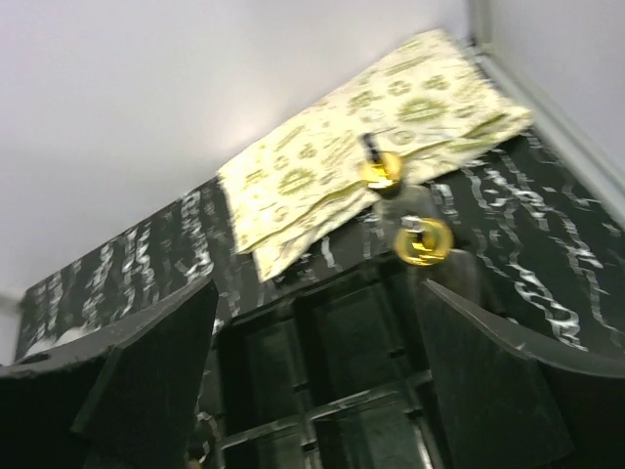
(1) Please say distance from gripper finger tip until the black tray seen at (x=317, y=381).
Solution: 14 in in a straight line.
